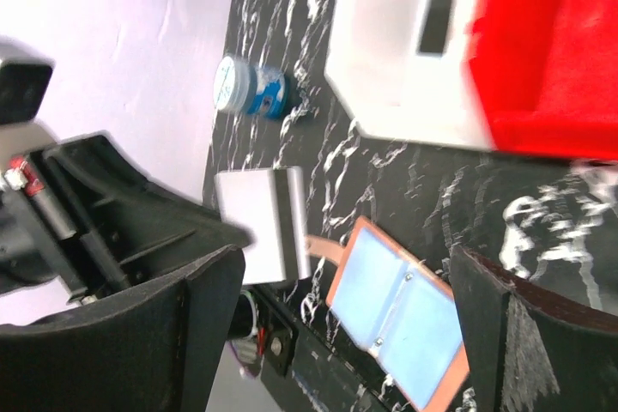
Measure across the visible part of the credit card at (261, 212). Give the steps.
True span ≈ 8.2 cm
Edge pixels: (258, 169), (268, 282)
Span in the image = sqrt((268 - 258)^2 + (282 - 169)^2) = 113 px
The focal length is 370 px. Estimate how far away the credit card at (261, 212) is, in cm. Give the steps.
Depth = focal length * true span / span in the image = 370 * 8.2 / 113 = 26.8 cm
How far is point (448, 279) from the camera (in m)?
0.29
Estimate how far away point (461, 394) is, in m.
0.28
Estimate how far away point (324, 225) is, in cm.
40.6
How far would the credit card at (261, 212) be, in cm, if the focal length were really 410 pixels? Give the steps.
Depth = focal length * true span / span in the image = 410 * 8.2 / 113 = 29.8 cm
